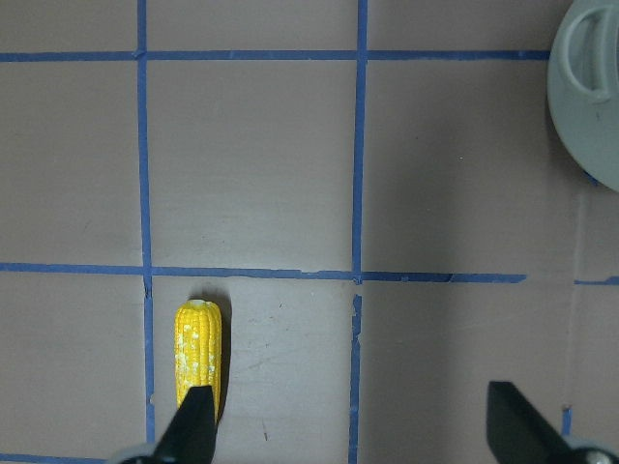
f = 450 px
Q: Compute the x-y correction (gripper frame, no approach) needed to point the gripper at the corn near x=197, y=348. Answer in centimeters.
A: 13.4 to the left and 9.7 down
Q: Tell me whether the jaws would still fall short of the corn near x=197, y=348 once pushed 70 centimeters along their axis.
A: No.
